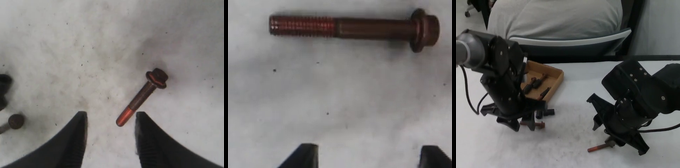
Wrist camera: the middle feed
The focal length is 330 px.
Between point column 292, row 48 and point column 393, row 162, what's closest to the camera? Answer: point column 292, row 48
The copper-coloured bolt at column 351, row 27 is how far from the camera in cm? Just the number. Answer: 14.1
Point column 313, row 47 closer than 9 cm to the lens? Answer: nope
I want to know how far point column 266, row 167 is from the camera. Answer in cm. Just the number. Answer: 16.8
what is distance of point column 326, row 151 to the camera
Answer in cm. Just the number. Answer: 17.1
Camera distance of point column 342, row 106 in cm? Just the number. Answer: 16.4
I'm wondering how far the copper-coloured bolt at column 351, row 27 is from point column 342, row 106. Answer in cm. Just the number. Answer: 4.3
